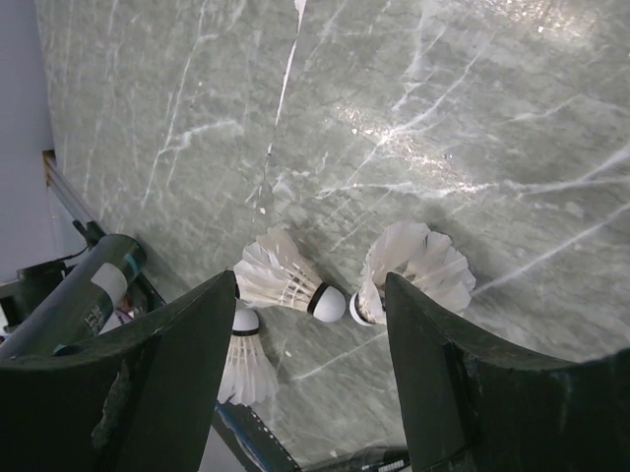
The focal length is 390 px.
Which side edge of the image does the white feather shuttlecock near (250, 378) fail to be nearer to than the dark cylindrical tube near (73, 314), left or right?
left
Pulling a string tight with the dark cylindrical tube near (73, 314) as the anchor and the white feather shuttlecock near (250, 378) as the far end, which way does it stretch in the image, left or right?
right
